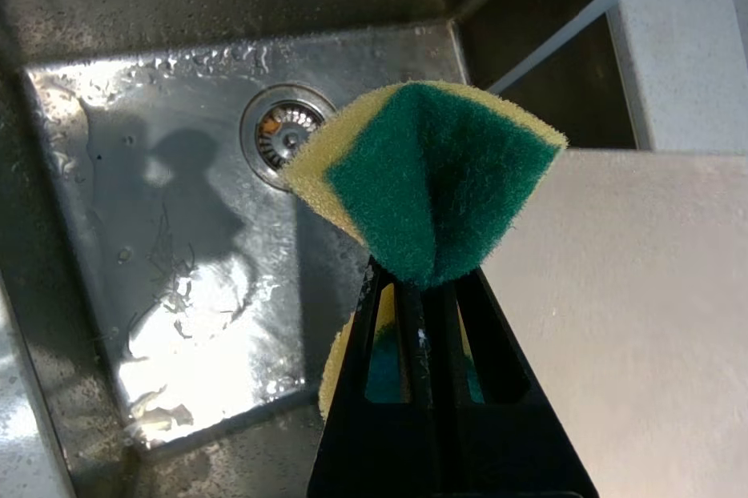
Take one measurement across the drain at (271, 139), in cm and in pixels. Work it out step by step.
Physical span ≈ 11.1 cm
Edge pixels: (253, 171), (303, 87)
Apparent span = √((303 − 253)² + (171 − 87)²) = 98 px
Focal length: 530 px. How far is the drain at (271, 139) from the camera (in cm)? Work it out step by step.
Depth = focal length × physical span ÷ apparent span = 530 × 11.1 ÷ 98 = 60.0 cm
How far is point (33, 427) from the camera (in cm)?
28.9
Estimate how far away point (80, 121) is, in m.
0.489
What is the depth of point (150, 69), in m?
0.520
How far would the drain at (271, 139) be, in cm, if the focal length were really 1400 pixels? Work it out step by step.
Depth = focal length × physical span ÷ apparent span = 1400 × 11.1 ÷ 98 = 158.6 cm
